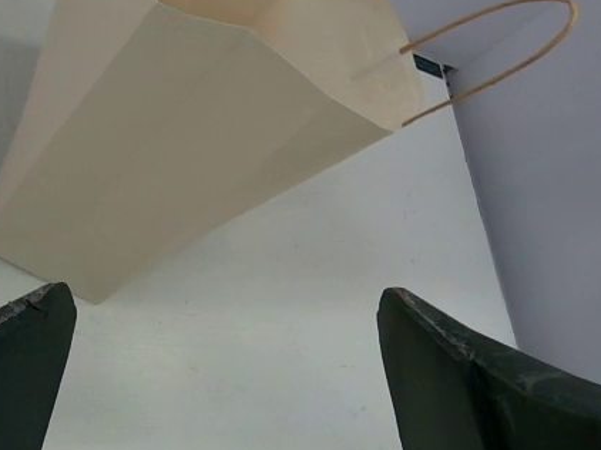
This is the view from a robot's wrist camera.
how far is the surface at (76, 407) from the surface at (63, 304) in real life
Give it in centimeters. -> 36.8 cm
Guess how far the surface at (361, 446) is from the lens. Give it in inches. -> 24.7 in
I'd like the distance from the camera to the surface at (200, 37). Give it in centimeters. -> 27.6 cm
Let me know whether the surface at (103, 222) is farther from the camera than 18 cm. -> Yes
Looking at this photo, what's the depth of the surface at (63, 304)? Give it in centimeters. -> 14.1 cm
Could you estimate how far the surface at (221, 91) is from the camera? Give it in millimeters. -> 306 mm
